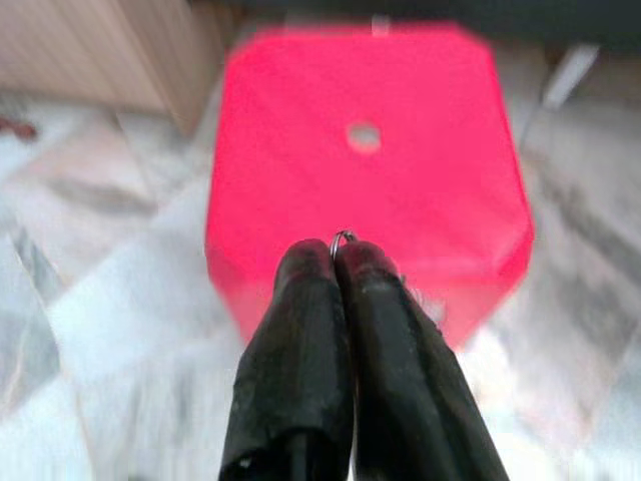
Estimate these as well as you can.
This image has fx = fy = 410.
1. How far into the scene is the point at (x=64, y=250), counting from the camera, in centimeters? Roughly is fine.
79 centimeters or so.
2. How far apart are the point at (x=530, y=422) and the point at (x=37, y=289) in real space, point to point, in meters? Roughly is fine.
Around 0.90 meters, point to point.
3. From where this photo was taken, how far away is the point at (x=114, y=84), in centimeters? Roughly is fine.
75 centimeters from the camera.
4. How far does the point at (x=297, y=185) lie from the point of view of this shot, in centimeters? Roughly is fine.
It's 33 centimeters away.
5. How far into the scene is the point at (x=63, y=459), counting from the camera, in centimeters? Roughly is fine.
That's 64 centimeters.
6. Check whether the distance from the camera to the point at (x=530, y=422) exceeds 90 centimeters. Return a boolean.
False
